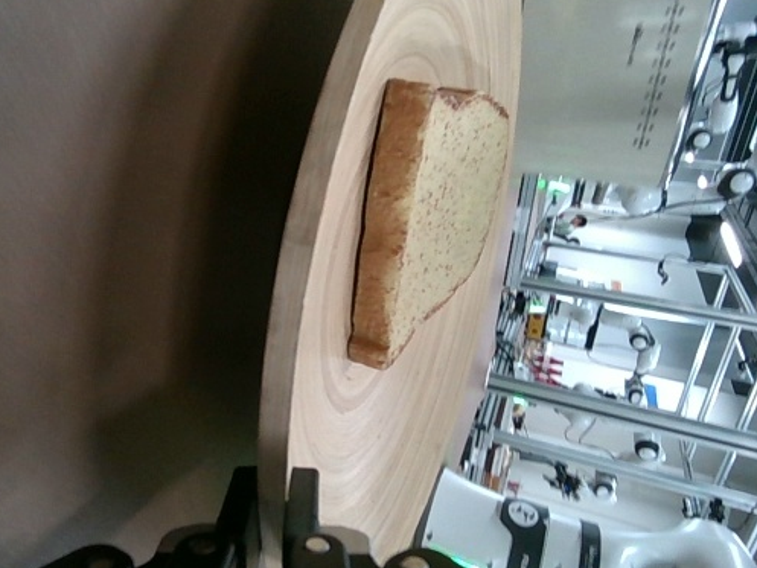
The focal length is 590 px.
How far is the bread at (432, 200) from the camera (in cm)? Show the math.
True size ≈ 10.3 cm
Edge pixels: (404, 349), (453, 89)
Size in pixels = √((453 − 404)² + (349 − 89)²) = 265 px
Distance from the camera = focal length × true size ÷ size in pixels = 590 × 10.3 ÷ 265 = 22.9 cm
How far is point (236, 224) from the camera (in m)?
0.170
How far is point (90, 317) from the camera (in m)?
0.123
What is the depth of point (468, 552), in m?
0.749
